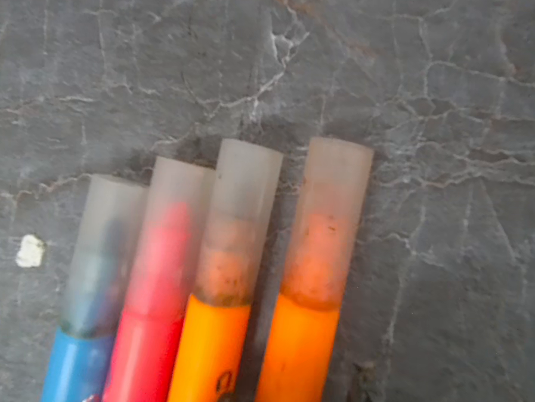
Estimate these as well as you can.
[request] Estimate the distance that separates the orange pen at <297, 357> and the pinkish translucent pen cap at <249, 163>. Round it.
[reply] 0.04 metres
